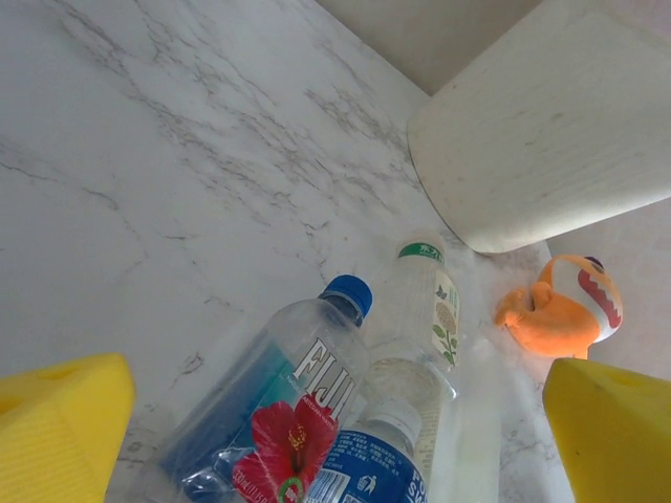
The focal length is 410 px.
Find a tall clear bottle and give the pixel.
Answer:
(425, 320)

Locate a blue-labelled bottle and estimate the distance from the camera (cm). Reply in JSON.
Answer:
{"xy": [367, 477], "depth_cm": 18.4}

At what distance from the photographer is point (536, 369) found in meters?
0.490

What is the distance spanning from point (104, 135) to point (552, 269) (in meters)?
0.532

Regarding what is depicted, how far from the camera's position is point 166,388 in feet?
0.640

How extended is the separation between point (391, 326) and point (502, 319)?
0.856ft

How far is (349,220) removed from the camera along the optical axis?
0.349 metres

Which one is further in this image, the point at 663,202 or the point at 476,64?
the point at 663,202

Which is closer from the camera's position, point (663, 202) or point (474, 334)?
point (474, 334)

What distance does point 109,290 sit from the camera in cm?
19.5

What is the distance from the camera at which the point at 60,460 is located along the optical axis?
7.3 cm

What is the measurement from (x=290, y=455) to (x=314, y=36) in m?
0.413

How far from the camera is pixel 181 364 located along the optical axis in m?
0.205

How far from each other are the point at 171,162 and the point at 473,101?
0.322 meters

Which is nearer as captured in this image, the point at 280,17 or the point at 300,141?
the point at 300,141

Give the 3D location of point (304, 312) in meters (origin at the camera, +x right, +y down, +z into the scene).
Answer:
(-0.015, 0.032, 0.209)

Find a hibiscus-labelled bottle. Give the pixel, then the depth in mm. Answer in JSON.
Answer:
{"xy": [299, 394], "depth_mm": 182}

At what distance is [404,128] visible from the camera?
19.69 inches

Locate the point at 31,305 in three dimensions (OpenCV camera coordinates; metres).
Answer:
(-0.127, 0.024, 0.171)

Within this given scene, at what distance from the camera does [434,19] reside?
0.517 metres
